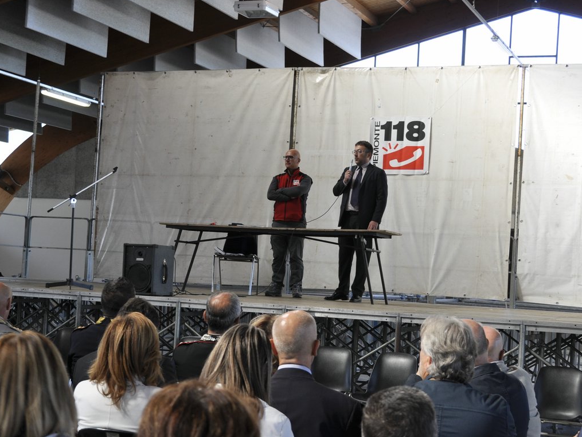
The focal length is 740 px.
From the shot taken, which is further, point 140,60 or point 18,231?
point 18,231

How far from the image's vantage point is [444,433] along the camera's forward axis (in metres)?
2.38

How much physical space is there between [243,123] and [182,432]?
826 centimetres

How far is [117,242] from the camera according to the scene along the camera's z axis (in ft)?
32.3

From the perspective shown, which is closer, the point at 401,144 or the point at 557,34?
the point at 401,144

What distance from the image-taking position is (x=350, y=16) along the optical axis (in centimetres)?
1324

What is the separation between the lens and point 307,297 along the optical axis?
8593 mm

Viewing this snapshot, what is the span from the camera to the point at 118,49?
11785 mm

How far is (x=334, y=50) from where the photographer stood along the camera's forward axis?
574 inches

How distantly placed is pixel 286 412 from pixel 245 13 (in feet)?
24.2

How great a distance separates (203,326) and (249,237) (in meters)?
2.90

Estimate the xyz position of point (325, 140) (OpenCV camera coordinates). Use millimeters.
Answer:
(430, -953, 9108)

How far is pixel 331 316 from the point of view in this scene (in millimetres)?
6718

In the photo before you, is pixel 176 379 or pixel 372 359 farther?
pixel 372 359

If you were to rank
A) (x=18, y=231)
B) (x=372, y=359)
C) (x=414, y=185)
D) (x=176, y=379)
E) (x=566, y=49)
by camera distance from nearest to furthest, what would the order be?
(x=176, y=379), (x=414, y=185), (x=372, y=359), (x=566, y=49), (x=18, y=231)

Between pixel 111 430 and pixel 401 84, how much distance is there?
7020mm

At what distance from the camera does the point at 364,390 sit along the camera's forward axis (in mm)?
9162

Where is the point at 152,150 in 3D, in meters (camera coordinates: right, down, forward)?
(-1.82, -0.89, 9.86)

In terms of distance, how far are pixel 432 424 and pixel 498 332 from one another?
206 cm

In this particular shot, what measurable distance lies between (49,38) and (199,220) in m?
3.95

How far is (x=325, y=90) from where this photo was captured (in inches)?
359

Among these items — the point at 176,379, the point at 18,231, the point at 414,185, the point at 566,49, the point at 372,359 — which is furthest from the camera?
the point at 18,231

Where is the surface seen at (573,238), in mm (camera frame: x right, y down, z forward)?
(3058, 211, 7965)
